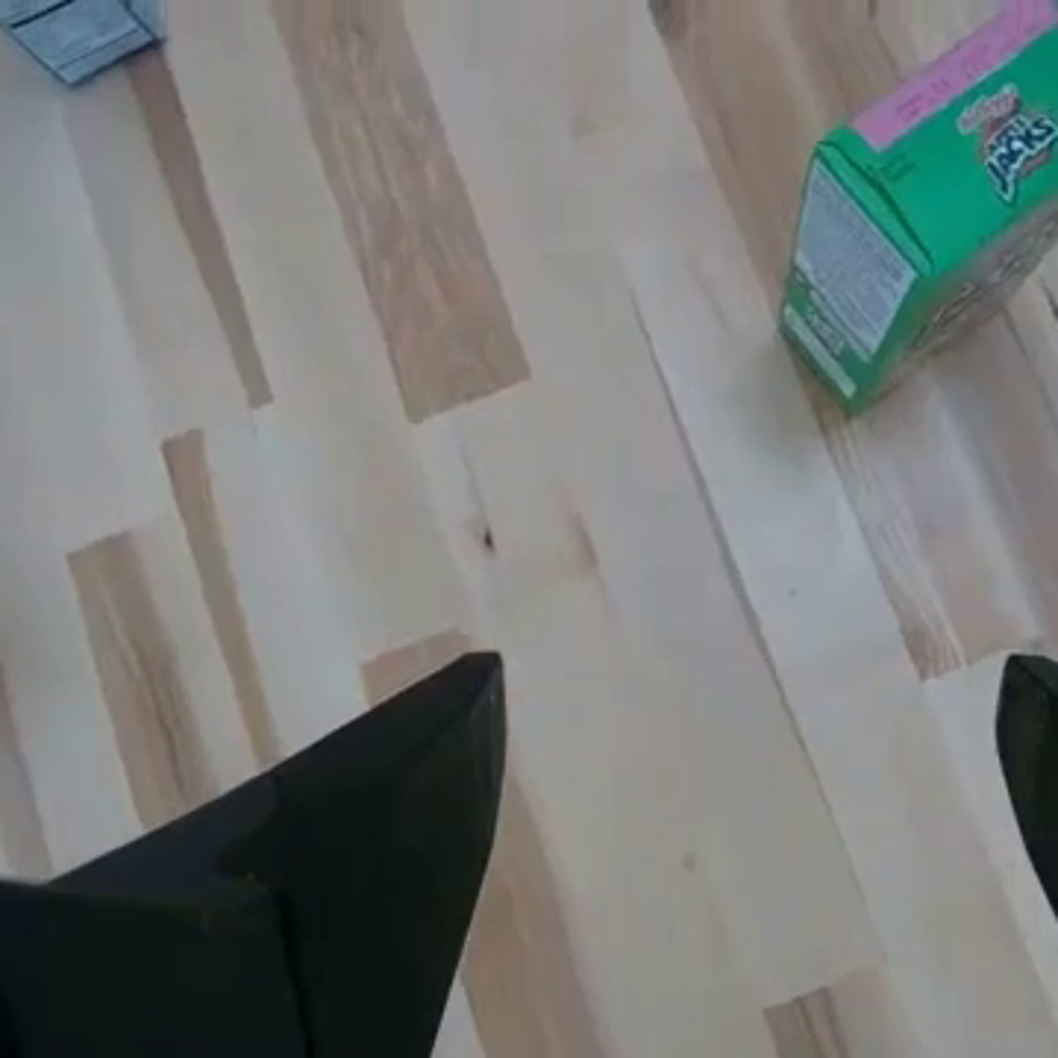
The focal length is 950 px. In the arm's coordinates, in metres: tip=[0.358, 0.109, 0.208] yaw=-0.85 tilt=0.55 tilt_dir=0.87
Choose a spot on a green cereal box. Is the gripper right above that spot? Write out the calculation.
Green cereal box: pixel (956, 177)
Spot straight below the gripper: (760, 709)
Offset right in the picture ≈ 0.046 m
Offset up in the picture ≈ 0.118 m
Picture right, in the arm's axes = (cos(yaw), sin(yaw)) = (cos(-0.85), sin(-0.85)) = (0.660, -0.751)
Picture up, in the arm's axes = (-sin(yaw), cos(yaw)) = (0.751, 0.660)
Move = offset right × picture right + offset up × picture up = 0.046 × (0.660, -0.751) + 0.118 × (0.751, 0.660) = (0.119, 0.043) m
Goal = tip + move = (0.358, 0.109) + (0.119, 0.043) = (0.477, 0.152) m
Length of the move = √(0.119² + 0.043²) = 0.127 m
Lined up (within 0.02 m)? 0.127 ≥ 0.02, so no
